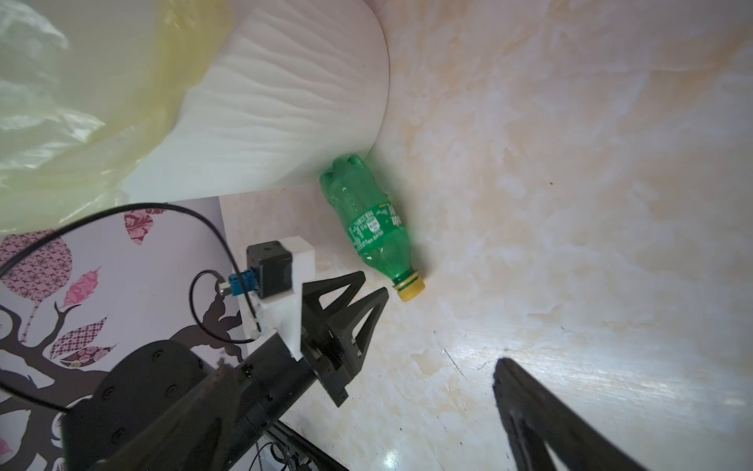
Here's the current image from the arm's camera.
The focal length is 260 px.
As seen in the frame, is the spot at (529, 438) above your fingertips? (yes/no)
No.

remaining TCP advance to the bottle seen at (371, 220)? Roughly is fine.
0.19 m more.

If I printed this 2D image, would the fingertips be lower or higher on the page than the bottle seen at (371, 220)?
In the 2D image, the fingertips appear lower than the bottle seen at (371, 220).

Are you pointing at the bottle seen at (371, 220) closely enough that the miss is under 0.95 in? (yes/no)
no

